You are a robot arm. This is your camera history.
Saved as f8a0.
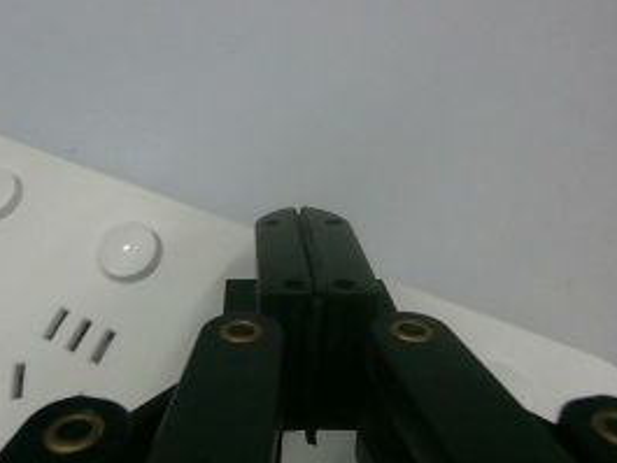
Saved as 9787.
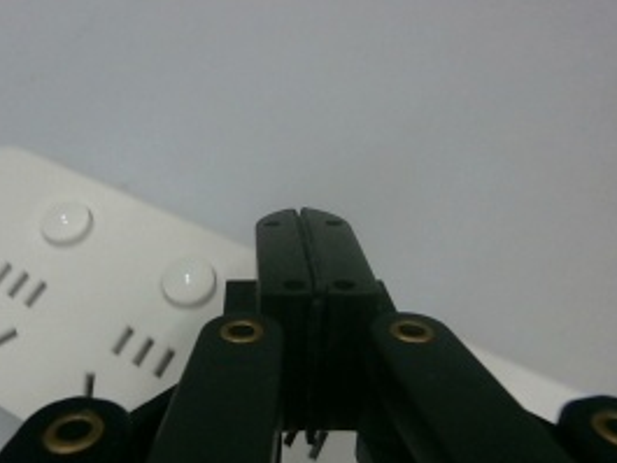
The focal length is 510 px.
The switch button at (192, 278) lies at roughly 0.137 m from the camera.
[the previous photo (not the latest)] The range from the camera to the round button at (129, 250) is 0.118 m.
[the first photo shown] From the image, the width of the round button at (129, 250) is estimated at 0.015 m.
